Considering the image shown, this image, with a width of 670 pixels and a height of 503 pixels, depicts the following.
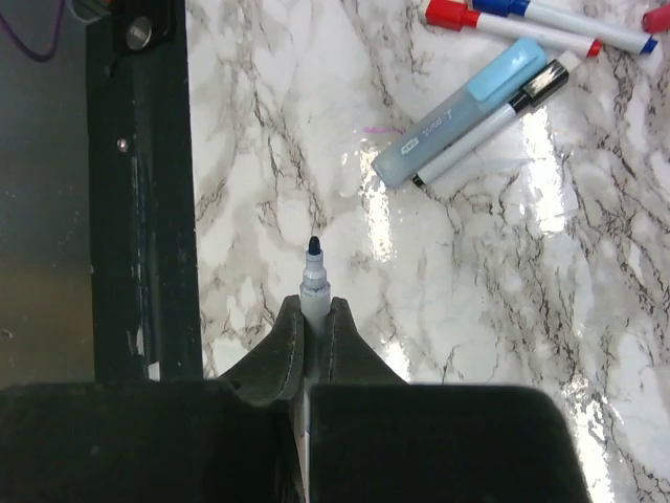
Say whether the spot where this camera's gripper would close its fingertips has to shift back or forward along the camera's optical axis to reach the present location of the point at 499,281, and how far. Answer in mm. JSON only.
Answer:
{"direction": "forward", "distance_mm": 97}

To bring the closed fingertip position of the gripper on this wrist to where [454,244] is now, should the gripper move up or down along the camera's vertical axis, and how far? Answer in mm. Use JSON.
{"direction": "up", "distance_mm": 25}

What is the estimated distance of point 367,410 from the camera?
0.033 metres

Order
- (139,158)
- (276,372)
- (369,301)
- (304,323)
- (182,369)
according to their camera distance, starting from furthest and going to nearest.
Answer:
(139,158) → (182,369) → (369,301) → (304,323) → (276,372)

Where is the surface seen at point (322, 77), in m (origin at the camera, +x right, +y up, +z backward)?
(-0.011, 0.130, -0.301)

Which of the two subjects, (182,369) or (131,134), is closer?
(182,369)

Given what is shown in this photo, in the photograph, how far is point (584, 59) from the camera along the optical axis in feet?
0.771

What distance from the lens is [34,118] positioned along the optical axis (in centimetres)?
42.9

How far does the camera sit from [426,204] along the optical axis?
0.873 feet

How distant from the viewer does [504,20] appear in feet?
0.805

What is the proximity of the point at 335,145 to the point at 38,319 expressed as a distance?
1.151ft

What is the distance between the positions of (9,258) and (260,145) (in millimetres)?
321

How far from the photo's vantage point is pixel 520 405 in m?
0.033

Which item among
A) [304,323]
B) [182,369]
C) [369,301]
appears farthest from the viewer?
[182,369]

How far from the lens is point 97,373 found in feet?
1.210

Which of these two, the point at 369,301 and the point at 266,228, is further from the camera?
the point at 266,228

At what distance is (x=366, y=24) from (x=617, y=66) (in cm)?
16.0

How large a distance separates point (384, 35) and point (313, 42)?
56 millimetres

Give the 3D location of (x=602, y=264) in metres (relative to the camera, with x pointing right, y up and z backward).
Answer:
(0.147, -0.006, -0.226)

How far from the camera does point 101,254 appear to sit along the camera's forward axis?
1.238 ft

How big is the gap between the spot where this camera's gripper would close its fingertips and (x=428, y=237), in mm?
136

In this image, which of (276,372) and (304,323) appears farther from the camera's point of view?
(304,323)

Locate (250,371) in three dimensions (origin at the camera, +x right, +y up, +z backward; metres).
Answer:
(-0.018, -0.024, -0.084)

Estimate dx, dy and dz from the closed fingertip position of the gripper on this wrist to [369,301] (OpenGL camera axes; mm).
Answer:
(27, -12, -129)

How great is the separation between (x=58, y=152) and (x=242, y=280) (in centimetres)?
25.9

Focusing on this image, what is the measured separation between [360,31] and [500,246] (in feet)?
0.591

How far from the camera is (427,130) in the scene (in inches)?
10.00
